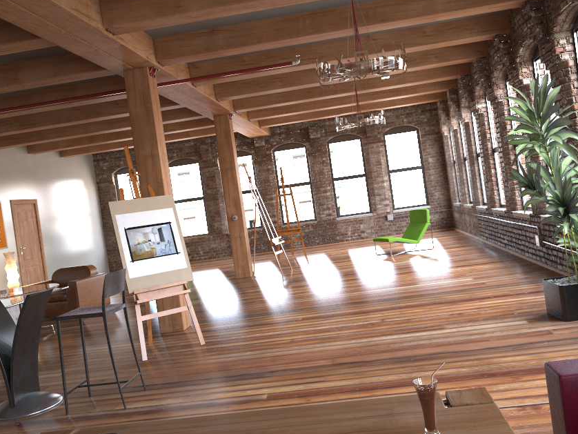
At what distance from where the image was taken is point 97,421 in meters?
4.26

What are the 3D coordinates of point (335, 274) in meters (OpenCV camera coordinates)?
(0.78, 0.95, 10.20)

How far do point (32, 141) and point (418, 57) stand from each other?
7.46 meters

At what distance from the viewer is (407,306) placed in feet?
21.9

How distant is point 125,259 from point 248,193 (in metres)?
10.5

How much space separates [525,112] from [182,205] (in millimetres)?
12723

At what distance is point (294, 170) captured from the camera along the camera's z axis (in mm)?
16342

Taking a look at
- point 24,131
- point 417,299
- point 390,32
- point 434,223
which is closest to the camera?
point 417,299

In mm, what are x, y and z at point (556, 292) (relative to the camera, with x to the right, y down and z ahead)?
(2284, 642, 5212)

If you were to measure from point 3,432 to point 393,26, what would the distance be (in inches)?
216

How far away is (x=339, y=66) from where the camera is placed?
512cm

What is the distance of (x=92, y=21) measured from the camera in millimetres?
5338

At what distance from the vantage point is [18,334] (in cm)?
468

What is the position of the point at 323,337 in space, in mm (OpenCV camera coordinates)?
(323, 1141, 5802)

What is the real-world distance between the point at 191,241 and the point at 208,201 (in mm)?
1181

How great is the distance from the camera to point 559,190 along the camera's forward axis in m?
5.03

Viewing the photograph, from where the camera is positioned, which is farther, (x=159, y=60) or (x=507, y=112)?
(x=507, y=112)

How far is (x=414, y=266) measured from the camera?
978cm

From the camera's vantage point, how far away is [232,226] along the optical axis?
37.6 ft

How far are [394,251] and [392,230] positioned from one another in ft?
11.7

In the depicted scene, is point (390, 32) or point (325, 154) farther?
point (325, 154)

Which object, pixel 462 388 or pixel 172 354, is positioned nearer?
pixel 462 388

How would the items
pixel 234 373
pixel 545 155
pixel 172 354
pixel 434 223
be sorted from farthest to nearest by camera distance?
pixel 434 223 → pixel 172 354 → pixel 545 155 → pixel 234 373
